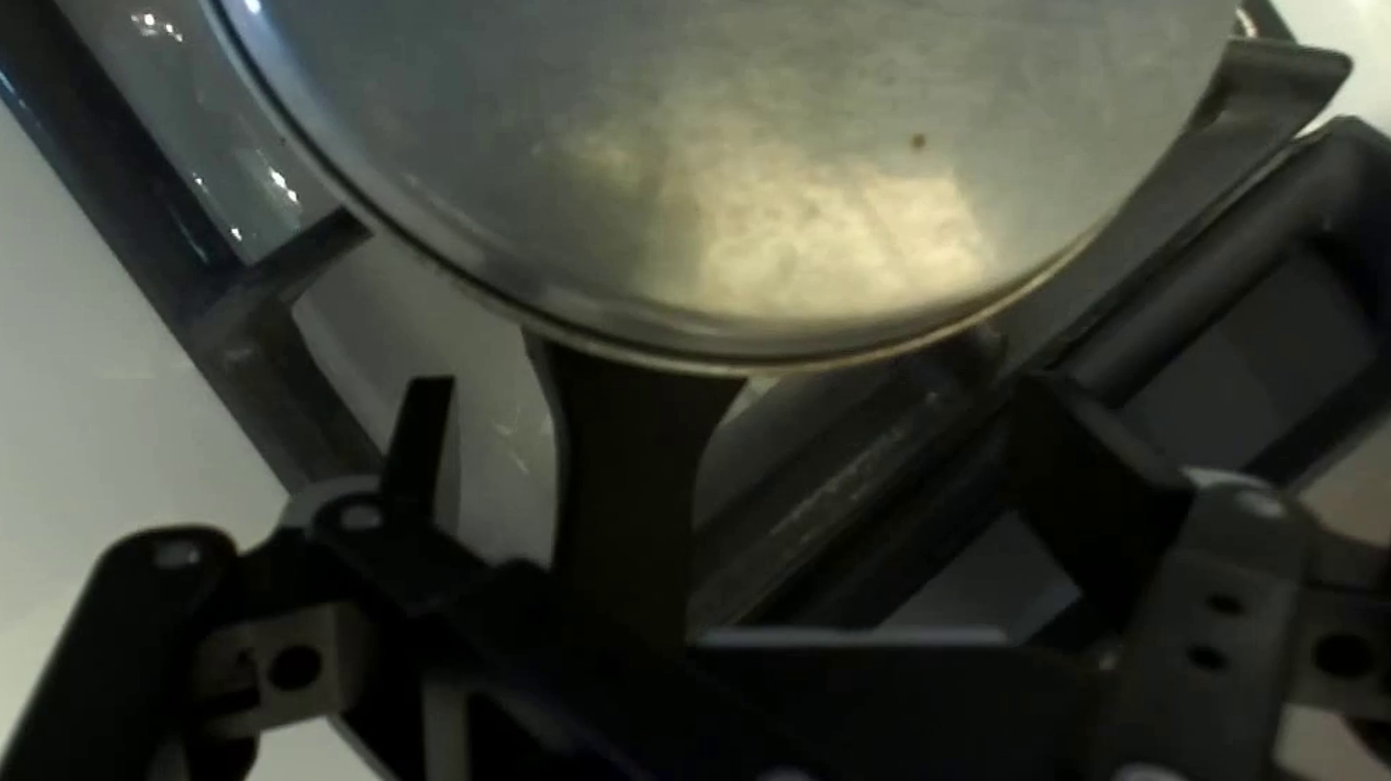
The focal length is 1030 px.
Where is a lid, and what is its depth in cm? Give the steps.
Position in the image: (736, 45)
Edge pixels: (245, 71), (1211, 71)
Size in the image = 1211 - 245 = 966 px
True size ≈ 13.0 cm
Distance from the camera = focal length · true size / size in the image = 1030 · 13.0 / 966 = 13.9 cm
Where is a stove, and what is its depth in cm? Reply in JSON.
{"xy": [1263, 238], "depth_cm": 25.5}
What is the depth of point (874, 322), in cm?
13.3
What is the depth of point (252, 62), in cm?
12.4
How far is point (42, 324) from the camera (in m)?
0.202
